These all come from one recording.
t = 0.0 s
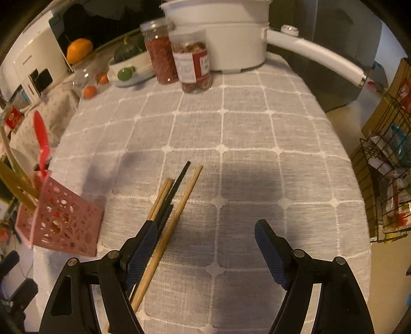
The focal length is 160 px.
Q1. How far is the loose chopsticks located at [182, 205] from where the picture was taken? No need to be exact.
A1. approx. 168 mm

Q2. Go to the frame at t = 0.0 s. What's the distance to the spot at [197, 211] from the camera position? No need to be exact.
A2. approx. 164 mm

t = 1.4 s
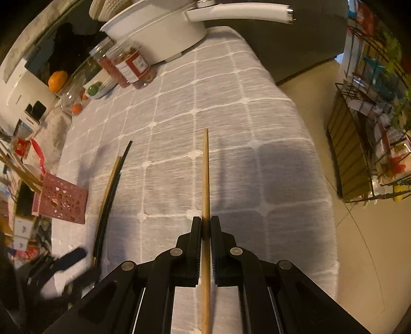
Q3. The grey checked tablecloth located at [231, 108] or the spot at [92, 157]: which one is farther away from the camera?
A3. the spot at [92, 157]

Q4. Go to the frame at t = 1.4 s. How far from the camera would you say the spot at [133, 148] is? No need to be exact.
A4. approx. 225 mm

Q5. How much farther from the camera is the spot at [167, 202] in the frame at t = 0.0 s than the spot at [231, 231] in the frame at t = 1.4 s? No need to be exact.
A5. 26 mm

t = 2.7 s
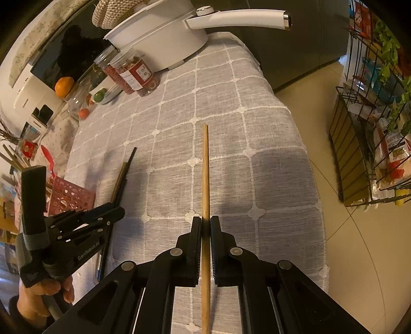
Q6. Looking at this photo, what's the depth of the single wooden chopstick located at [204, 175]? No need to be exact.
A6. approx. 137 mm

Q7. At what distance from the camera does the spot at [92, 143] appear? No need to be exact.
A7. approx. 329 mm

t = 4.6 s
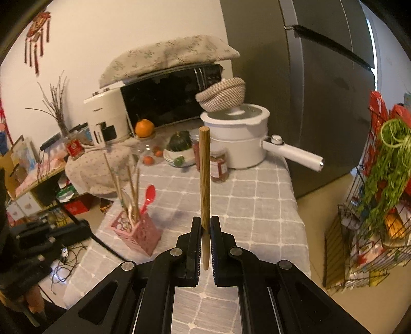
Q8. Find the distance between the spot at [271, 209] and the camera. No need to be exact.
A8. approx. 387 mm

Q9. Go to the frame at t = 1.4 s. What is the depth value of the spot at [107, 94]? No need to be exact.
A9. approx. 335 mm

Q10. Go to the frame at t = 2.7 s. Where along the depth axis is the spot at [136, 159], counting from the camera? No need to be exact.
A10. approx. 243 mm

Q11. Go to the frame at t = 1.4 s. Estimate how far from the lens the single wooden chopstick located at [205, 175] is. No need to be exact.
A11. approx. 138 mm

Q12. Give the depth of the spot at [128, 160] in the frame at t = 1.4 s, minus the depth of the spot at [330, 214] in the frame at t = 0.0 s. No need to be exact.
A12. 81 mm

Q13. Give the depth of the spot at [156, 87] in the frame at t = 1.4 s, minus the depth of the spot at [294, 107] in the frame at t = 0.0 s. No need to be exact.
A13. 46 mm

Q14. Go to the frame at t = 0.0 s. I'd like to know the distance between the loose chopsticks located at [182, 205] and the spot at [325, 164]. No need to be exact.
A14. approx. 190 mm

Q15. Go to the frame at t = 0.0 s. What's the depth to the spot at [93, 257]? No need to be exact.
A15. approx. 147 mm

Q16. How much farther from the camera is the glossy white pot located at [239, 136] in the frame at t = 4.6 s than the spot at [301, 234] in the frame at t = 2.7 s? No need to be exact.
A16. 318 mm

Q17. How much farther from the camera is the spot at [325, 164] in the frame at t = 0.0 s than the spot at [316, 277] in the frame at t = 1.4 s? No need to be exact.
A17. 66 mm

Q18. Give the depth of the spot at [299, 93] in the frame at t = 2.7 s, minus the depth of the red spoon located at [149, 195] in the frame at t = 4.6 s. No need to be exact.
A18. 198 mm

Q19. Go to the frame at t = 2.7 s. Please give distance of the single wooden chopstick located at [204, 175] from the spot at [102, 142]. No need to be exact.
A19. approx. 311 mm

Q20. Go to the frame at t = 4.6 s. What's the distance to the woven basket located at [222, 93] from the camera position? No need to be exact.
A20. approx. 426 mm

